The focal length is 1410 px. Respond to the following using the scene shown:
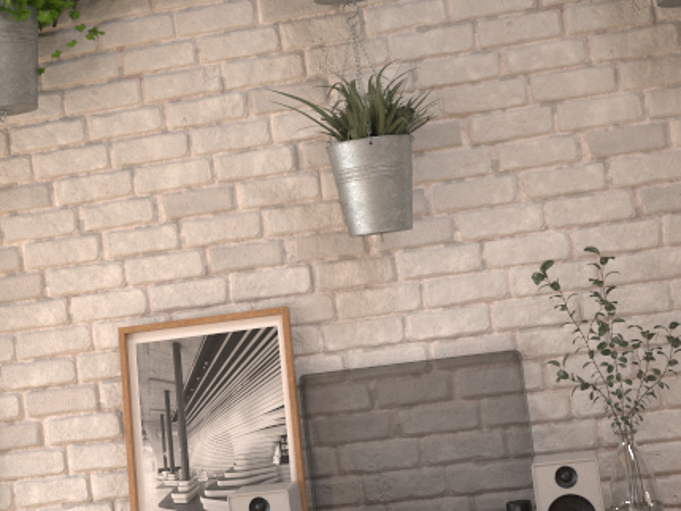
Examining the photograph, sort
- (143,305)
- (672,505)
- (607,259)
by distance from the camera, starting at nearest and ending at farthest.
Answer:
(607,259) → (672,505) → (143,305)

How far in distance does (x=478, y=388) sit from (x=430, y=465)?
0.21 m

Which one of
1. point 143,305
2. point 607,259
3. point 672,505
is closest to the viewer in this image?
point 607,259

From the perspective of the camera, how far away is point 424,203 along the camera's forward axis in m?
3.23

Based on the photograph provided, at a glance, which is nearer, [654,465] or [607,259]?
[607,259]

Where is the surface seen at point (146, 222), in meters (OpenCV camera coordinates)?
(-0.46, -0.08, 3.34)

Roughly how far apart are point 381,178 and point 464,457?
677 mm

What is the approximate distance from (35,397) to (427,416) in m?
0.95

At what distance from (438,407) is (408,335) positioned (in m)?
0.18

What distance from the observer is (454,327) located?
3.22m

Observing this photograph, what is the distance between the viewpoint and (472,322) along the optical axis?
127 inches

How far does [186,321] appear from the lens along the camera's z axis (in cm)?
327

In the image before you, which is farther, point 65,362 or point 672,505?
point 65,362

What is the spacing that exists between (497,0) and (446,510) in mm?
1160

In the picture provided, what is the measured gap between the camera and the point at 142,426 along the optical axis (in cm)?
327

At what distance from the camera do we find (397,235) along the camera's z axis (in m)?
3.24

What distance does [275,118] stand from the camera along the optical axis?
3292 millimetres

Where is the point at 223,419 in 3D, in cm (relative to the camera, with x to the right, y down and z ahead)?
(-27, 38, 323)

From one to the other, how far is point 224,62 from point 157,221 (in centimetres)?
41

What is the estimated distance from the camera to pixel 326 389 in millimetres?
3260

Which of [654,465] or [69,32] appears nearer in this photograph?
[654,465]

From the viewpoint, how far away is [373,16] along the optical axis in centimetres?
325

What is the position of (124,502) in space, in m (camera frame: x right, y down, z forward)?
(-0.52, 0.59, 3.35)
